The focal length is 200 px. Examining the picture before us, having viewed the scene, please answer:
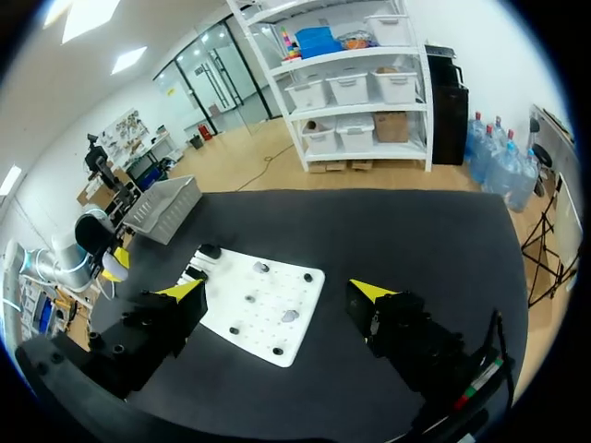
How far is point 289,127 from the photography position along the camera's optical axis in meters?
1.52

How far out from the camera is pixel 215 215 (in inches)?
20.10

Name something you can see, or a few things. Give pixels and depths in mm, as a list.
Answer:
- table (406,240): 269 mm
- white board (263,309): 277 mm

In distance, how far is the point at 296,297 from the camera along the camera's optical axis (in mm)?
273

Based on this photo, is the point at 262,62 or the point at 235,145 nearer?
the point at 262,62

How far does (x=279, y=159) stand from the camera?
2.19 m

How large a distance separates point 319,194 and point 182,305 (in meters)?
0.38

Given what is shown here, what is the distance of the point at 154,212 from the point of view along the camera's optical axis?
27.98 inches

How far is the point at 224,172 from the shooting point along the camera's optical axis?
2.47 meters

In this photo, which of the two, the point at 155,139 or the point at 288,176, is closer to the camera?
the point at 288,176

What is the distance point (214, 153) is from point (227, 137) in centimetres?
58.4

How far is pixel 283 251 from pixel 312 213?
3.82 inches

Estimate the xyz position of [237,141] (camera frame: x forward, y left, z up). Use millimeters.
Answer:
(3138, 792, 1274)

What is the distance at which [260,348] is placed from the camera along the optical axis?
233 mm

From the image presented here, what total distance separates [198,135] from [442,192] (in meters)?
4.55

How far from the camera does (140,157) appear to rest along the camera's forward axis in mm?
2894

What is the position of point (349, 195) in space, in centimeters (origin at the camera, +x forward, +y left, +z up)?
(38.4, -13.4, 4.2)

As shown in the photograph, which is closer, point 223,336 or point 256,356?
point 256,356
